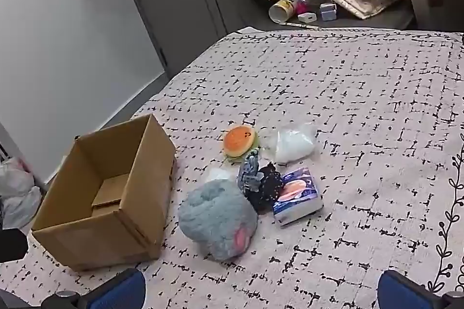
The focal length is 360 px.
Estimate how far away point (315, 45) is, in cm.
72.7
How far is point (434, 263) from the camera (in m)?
0.324
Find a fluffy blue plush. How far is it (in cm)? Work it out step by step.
Position in the image: (216, 216)
Edges: (192, 239), (247, 200)
Size in the image = sqrt((247 - 192)**2 + (239 - 200)**2) = 67 px
Real size ~ 7.3 cm
Distance from the camera = focal length * real size / size in the image = 360 * 7.3 / 67 = 39.2 cm
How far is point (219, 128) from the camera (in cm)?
60.0
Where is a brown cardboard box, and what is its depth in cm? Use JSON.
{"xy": [95, 192], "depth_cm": 56.8}
